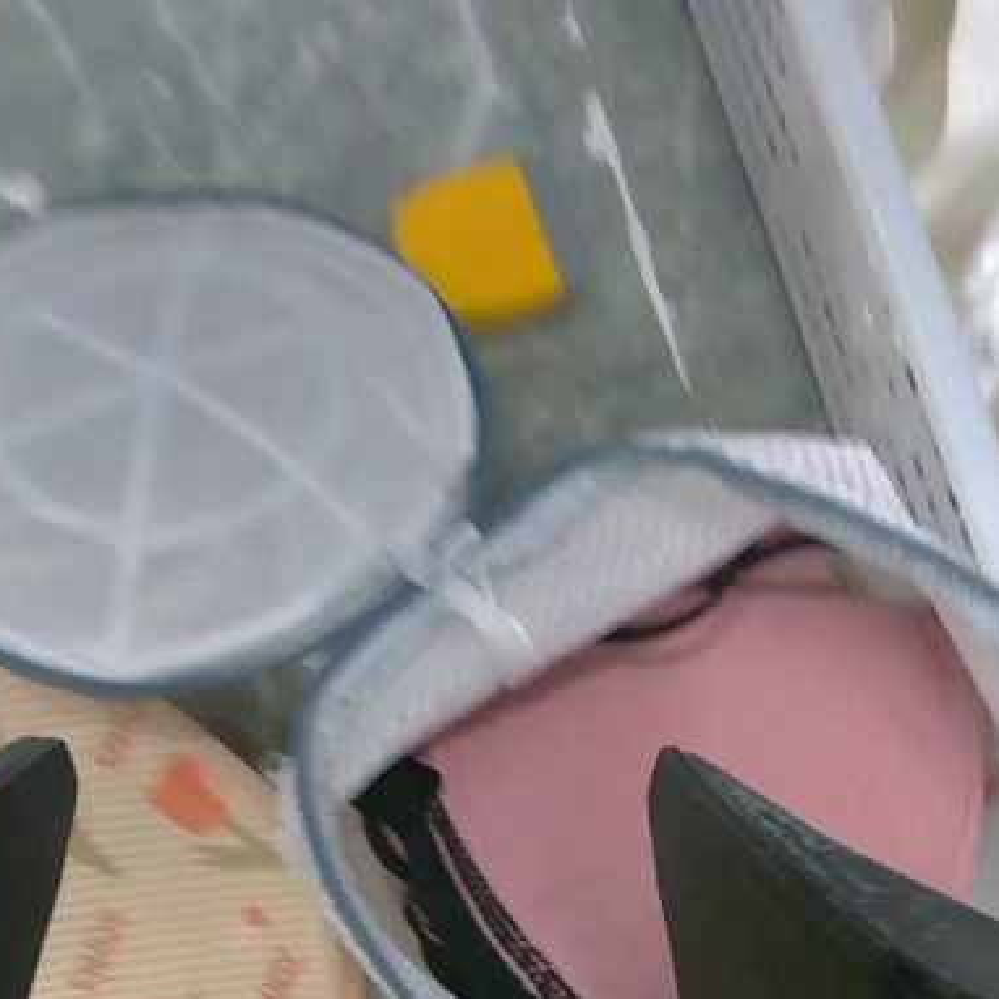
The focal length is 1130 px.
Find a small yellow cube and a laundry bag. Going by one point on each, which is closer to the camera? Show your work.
Small yellow cube: at (474, 247), depth ≈ 32.3 cm
Laundry bag: at (249, 529), depth ≈ 26.6 cm
Depths: 26.6 < 32.3
Answer: laundry bag
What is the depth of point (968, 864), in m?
0.26
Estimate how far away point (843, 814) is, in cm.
26.1
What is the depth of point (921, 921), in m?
0.09
